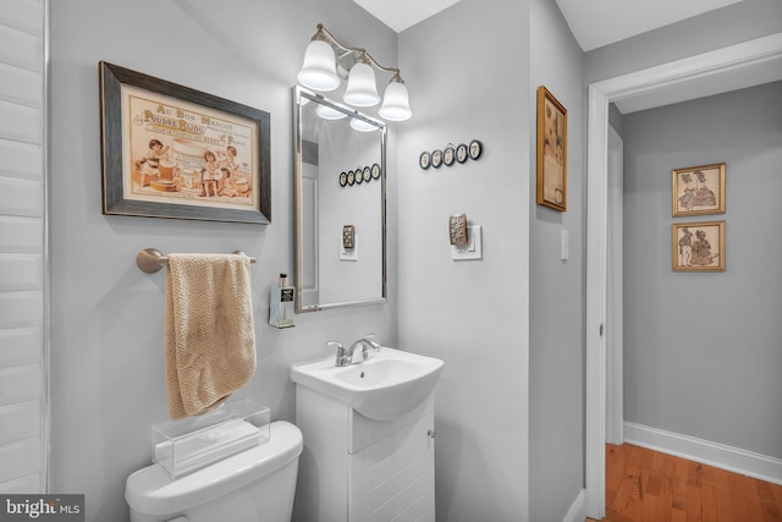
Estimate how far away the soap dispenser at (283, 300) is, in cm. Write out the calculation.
Edge pixels: (282, 273), (281, 328)
True size ≈ 19.3 cm
Size in the image = √((282 − 281)² + (328 − 273)²) = 55 px
Focal length ≈ 370 px
Distance = focal length × true size ÷ size in the image = 370 × 19.3 ÷ 55 = 129.8 cm
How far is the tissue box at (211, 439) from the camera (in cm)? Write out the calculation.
Edge pixels: (152, 455), (270, 420)
True size ≈ 35.2 cm
Size in the image = √((270 − 152)² + (455 − 420)²) = 123 px
Distance = focal length × true size ÷ size in the image = 370 × 35.2 ÷ 123 = 105.9 cm
